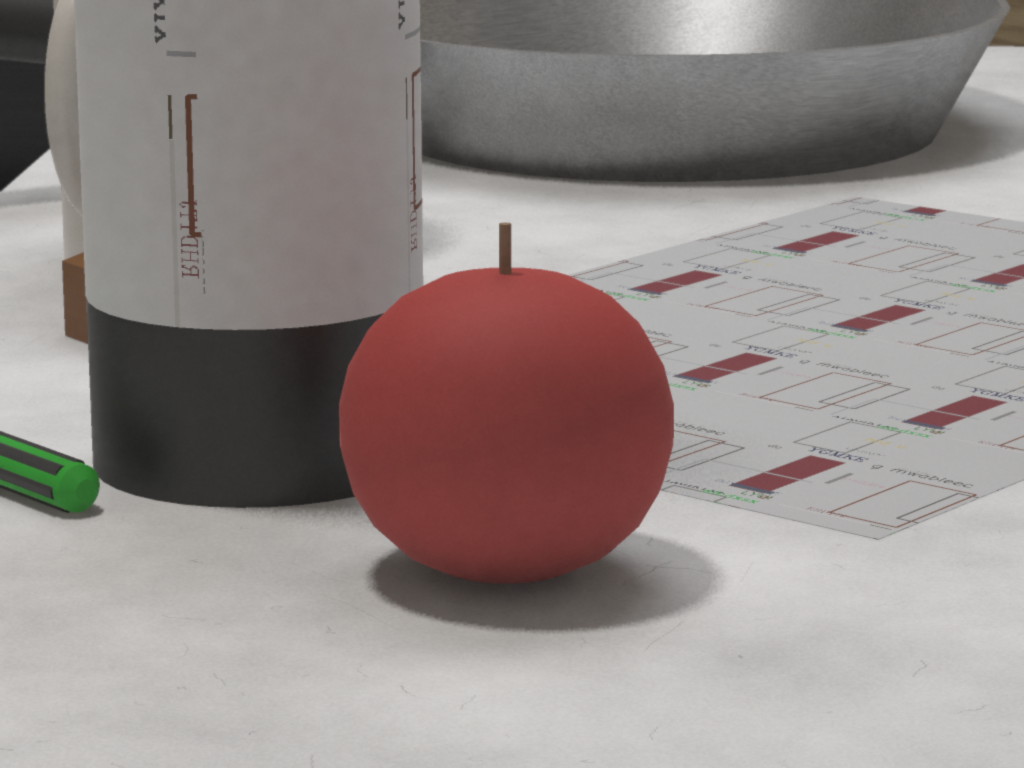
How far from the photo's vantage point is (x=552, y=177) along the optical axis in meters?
1.076

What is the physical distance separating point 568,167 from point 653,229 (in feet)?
0.268

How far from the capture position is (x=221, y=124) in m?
0.695

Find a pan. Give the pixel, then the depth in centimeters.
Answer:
(671, 94), 104.3 centimeters

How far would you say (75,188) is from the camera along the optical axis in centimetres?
88.5

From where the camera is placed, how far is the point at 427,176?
1.079 meters

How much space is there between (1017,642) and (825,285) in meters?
0.303

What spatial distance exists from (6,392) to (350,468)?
0.605 feet

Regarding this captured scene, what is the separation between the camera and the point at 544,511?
0.636m

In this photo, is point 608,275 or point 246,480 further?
point 608,275

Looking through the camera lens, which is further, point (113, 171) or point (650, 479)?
point (113, 171)

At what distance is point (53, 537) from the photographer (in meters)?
0.696

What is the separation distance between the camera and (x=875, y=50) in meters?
1.051

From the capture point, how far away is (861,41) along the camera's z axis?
1221 millimetres

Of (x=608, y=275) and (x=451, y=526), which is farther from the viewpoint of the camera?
(x=608, y=275)

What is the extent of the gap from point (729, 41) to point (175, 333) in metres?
0.574

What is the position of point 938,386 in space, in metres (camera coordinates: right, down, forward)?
(0.106, 0.001, 0.813)

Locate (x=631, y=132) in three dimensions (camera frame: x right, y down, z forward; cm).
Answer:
(3.8, -8.1, 105.4)
